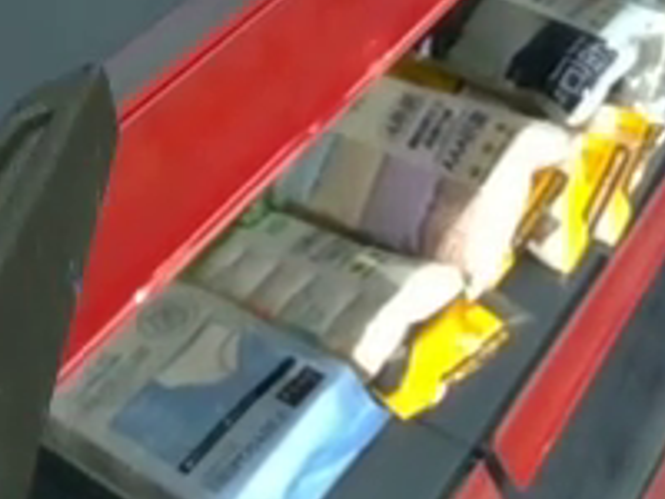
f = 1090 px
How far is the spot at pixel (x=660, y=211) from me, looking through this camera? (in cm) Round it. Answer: ~78 centimetres.
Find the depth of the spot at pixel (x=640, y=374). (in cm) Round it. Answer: ~111 centimetres.
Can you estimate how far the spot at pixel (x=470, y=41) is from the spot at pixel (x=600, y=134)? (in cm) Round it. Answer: ~12 centimetres.
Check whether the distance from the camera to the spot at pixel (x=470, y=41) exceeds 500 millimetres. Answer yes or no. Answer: Yes.
